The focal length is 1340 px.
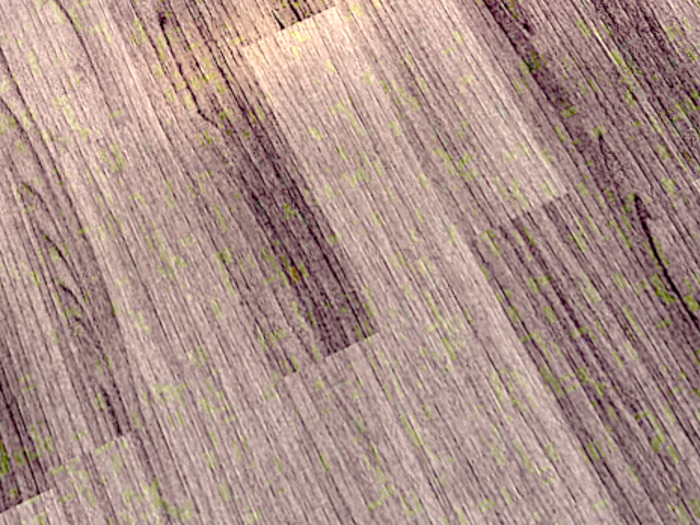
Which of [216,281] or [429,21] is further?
[429,21]

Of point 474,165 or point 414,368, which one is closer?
point 414,368

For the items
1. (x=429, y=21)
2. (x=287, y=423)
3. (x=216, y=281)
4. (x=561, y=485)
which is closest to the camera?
(x=561, y=485)

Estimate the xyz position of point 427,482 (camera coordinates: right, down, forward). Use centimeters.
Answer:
(8, 21, 130)

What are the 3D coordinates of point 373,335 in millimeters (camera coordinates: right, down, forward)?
(25, 76, 1381)

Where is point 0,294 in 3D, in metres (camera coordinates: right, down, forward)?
(-0.38, 0.04, 1.49)

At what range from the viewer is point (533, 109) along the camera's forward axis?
1.47 meters

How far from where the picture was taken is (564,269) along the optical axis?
54.1 inches

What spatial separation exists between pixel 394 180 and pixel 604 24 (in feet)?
0.99

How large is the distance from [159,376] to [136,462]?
3.7 inches

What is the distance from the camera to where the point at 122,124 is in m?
1.56

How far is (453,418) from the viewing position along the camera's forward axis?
132 cm

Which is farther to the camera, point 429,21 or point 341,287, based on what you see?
point 429,21

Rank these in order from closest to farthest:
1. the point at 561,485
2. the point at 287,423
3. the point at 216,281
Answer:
the point at 561,485 < the point at 287,423 < the point at 216,281

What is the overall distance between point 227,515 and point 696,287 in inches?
20.6

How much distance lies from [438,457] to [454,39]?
50cm

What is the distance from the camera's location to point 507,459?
1292 millimetres

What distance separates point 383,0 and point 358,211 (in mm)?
280

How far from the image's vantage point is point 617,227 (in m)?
1.38

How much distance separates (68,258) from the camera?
1493 millimetres

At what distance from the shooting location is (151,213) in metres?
1.50

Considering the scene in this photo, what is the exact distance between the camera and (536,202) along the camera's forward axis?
141 centimetres

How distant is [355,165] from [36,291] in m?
0.37
